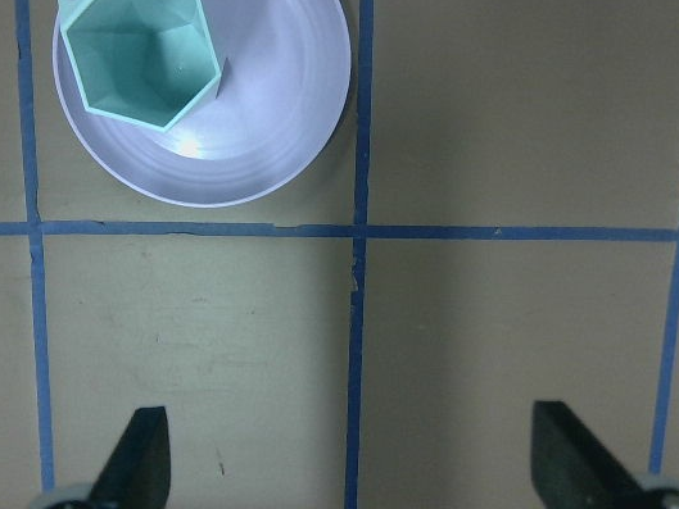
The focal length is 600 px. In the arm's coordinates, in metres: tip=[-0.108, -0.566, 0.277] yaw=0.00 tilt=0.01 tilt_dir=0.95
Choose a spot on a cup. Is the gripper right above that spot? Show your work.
Cup: pixel (136, 53)
Where the gripper would land: (318, 238)
Offset right in the picture ≈ -0.122 m
Offset up in the picture ≈ 0.136 m
Picture right, in the arm's axes = (cos(yaw), sin(yaw)) = (cos(0.00), sin(0.00)) = (1.000, 0.000)
Picture up, in the arm's axes = (-sin(yaw), cos(yaw)) = (0.000, 1.000)
Move = offset right * picture right + offset up * picture up = -0.122 * (1.000, 0.000) + 0.136 * (0.000, 1.000) = (-0.122, 0.136) m
Target = tip + move = (-0.108, -0.566) + (-0.122, 0.136) = (-0.230, -0.430) m
Length of the move = sqrt((-0.122)^2 + 0.136^2) = 0.183 m
Lined up (within 0.02 m)? 0.183 >= 0.02, so no
